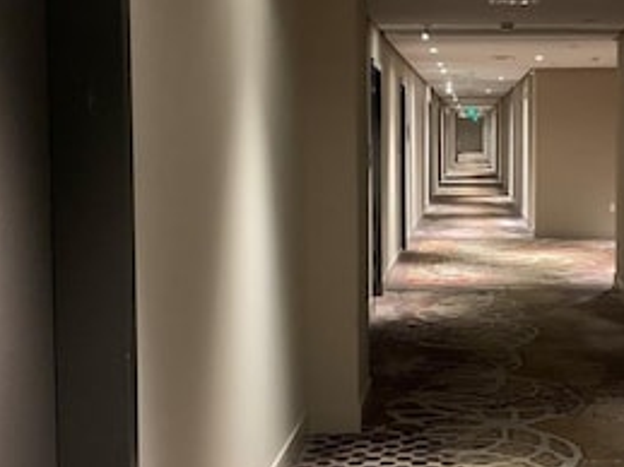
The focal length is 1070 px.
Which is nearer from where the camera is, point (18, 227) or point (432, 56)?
point (18, 227)

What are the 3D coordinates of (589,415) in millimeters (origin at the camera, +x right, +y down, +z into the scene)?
(1512, 997, 5752)

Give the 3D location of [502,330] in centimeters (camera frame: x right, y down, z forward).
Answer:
(146, 75, 816)

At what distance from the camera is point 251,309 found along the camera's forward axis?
13.5ft

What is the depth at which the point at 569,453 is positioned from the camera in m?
5.07

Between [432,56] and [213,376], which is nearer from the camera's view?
[213,376]

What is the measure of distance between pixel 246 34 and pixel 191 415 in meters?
1.44

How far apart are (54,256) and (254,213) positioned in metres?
1.63

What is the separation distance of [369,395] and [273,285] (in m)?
1.86

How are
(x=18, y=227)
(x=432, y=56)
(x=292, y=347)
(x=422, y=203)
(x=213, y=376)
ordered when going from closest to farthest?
(x=18, y=227), (x=213, y=376), (x=292, y=347), (x=432, y=56), (x=422, y=203)

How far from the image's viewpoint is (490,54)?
39.4ft

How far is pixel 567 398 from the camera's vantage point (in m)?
6.12

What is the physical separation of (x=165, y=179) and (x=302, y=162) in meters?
2.49

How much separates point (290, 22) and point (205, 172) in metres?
1.72

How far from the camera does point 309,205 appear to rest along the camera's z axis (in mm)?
5487

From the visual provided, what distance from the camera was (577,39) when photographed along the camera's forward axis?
10.1m

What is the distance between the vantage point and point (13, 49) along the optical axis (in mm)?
2371

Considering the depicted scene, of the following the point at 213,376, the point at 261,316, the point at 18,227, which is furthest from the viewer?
the point at 261,316

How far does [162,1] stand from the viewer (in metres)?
2.89

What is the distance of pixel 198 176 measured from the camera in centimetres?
332

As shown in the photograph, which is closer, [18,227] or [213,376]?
[18,227]

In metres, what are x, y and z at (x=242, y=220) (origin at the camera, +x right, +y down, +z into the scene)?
(-0.24, -0.05, 3.95)

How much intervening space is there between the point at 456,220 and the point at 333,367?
12703 millimetres
